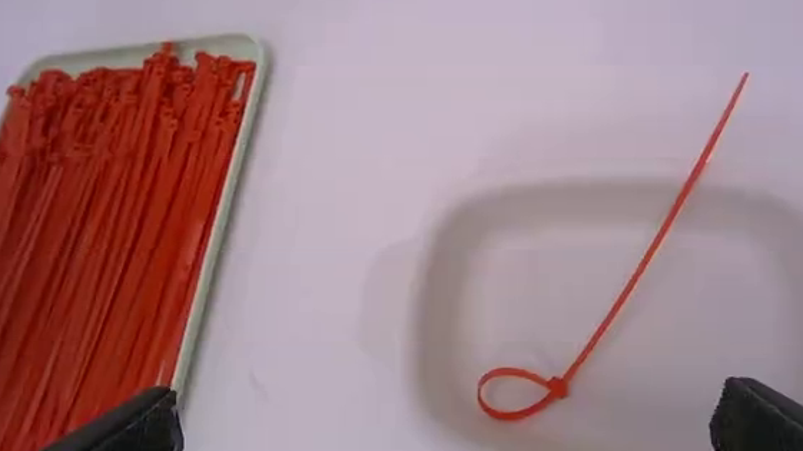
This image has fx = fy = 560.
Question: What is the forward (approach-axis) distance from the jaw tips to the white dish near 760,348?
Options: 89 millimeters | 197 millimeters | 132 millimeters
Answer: 132 millimeters

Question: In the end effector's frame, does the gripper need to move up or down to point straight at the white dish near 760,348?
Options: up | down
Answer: down

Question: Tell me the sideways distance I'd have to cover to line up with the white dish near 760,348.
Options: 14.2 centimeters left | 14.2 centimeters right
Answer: 14.2 centimeters right

